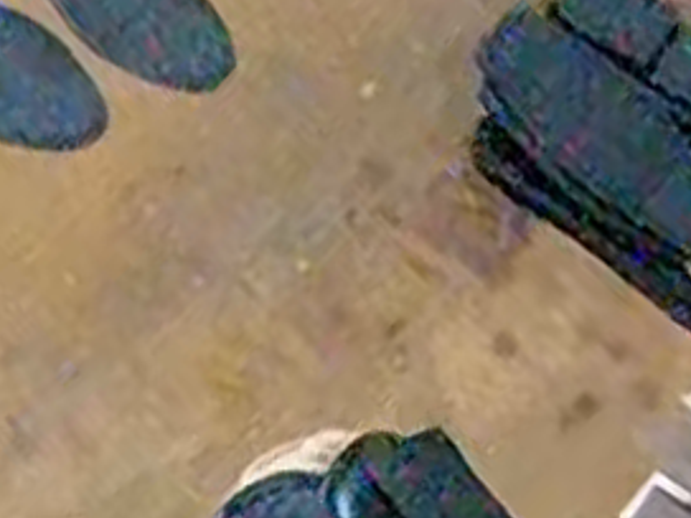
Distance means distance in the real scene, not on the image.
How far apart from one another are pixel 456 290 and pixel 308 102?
0.519 ft

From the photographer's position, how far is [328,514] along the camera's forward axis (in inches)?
27.72

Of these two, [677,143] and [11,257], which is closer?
[11,257]

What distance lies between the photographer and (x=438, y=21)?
1.049m

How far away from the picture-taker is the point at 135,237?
0.933 m

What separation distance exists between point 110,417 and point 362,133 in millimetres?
240

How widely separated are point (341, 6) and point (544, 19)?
130 mm

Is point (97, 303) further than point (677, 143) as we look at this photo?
No

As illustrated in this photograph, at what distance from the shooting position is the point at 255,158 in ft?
3.184

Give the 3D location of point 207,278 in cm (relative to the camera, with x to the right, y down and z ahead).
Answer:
(-7.7, 1.1, 92.3)

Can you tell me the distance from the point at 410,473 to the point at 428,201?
27.4 centimetres

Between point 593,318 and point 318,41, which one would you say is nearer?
point 593,318

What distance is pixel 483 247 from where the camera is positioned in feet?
3.105

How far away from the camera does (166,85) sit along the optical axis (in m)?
0.997

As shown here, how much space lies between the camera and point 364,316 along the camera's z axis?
92.5cm

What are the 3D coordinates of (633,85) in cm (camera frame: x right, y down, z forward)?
(17.7, -10.7, 101.3)

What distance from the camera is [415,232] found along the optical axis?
94.9 centimetres

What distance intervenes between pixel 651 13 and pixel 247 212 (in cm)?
28.7

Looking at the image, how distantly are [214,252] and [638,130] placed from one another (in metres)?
0.275

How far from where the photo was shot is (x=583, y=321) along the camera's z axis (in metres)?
0.931

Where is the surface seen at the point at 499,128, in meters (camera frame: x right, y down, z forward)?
(0.094, -0.080, 1.008)
